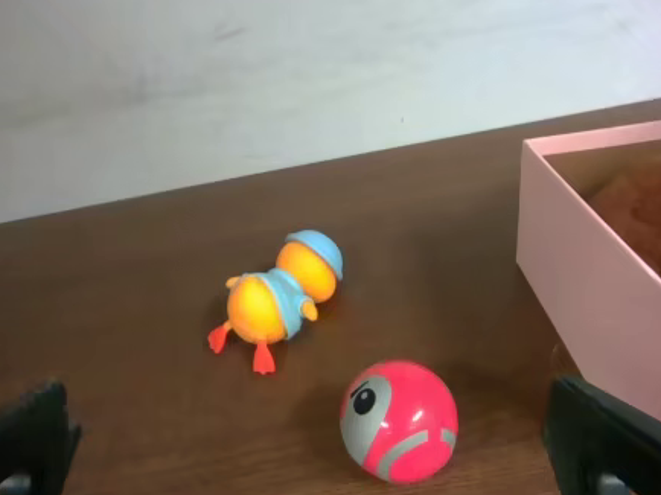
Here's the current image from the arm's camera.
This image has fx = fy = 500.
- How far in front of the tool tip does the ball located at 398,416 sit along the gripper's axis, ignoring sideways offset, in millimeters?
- 94 mm
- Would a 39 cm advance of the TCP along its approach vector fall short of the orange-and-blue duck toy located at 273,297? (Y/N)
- N
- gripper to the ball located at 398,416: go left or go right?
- right
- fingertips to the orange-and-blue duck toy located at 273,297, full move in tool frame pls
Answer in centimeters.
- 2.8 cm left / 11.7 cm down / 21.0 cm forward
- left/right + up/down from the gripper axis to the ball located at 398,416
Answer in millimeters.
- 39 mm right / 103 mm down
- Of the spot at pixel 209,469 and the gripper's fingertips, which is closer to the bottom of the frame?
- the spot at pixel 209,469
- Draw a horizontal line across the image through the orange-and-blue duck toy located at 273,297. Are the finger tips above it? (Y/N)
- N
